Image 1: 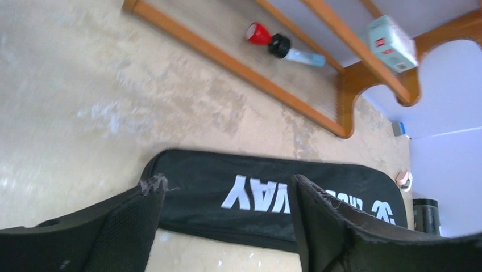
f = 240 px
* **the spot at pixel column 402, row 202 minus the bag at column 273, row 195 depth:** 11.5 inches
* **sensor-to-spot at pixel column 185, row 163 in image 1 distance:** 11.8 inches
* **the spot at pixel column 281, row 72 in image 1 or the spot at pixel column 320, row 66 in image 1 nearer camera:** the spot at pixel column 281, row 72 in image 1
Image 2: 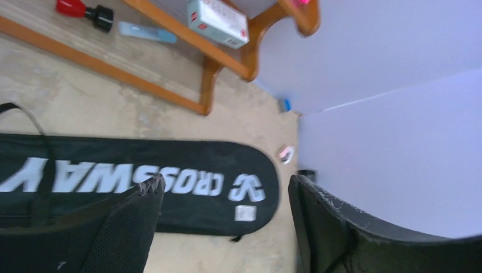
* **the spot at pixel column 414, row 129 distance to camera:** 27.6 inches
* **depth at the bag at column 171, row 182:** 18.0 inches
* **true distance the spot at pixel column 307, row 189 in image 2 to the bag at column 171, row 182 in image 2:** 14.8 inches
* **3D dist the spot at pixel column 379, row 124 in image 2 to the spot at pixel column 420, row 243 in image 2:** 32.5 inches
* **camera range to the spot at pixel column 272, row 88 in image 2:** 31.4 inches
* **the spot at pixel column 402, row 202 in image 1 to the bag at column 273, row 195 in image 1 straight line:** 19.4 inches
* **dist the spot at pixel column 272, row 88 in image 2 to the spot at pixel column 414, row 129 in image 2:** 17.1 inches
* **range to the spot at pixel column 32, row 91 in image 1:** 9.4 inches
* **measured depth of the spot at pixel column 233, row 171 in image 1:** 13.5 inches
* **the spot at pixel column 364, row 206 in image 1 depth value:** 21.4 inches
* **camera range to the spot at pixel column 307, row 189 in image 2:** 4.9 inches
